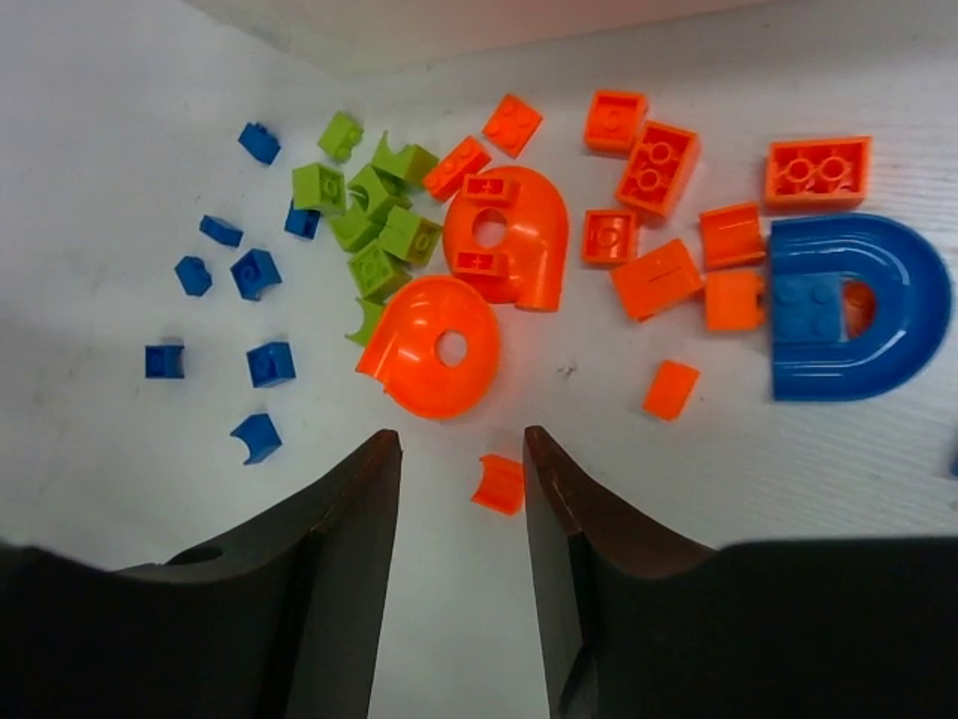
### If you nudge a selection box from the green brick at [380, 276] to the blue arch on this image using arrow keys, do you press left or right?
right

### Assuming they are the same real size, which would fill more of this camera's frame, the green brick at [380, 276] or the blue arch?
the blue arch

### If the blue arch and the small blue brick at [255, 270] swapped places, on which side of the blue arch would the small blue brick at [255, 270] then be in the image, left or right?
right

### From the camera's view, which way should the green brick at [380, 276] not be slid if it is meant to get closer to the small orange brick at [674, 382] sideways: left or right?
left

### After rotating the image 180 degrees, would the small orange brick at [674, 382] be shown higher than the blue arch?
yes

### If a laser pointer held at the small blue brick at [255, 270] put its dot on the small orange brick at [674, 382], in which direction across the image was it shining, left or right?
right

